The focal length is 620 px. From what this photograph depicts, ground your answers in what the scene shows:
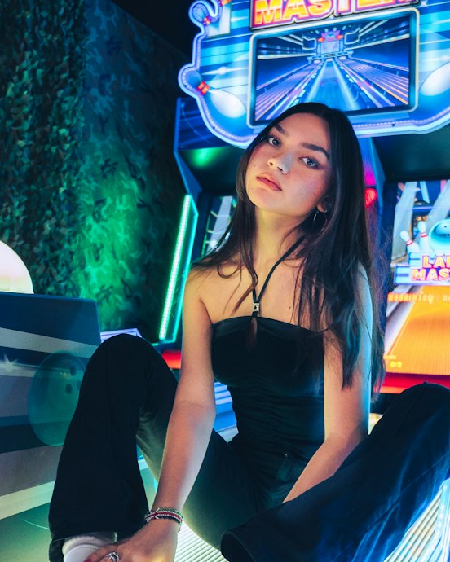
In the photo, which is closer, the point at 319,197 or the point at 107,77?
the point at 319,197

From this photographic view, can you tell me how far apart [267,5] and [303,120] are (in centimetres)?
185

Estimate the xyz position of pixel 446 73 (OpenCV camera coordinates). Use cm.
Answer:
(92, -86, 259)

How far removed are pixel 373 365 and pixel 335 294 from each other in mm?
212

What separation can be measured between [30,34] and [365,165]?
5.62 feet

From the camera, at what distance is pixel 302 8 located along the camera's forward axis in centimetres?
294

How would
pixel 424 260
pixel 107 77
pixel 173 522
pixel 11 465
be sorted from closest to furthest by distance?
pixel 173 522, pixel 11 465, pixel 424 260, pixel 107 77

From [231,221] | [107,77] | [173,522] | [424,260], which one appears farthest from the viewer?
[107,77]

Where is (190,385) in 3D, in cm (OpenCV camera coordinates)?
(-7, 22, 131)

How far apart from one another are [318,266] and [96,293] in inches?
92.5

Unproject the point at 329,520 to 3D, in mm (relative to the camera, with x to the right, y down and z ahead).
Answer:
(151, 345, 854)

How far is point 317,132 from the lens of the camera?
1.39 metres

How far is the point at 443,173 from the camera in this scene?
2.84m

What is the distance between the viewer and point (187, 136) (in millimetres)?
3111

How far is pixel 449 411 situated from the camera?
1.08 metres

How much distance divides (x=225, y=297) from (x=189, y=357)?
6.2 inches

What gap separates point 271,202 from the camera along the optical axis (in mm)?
1385

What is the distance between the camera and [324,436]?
1.26 metres

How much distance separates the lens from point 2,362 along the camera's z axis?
1310mm

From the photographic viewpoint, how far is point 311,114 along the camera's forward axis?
4.63 ft

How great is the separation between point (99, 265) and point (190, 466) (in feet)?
8.09

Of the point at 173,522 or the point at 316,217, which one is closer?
the point at 173,522

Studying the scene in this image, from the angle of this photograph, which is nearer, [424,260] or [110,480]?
[110,480]
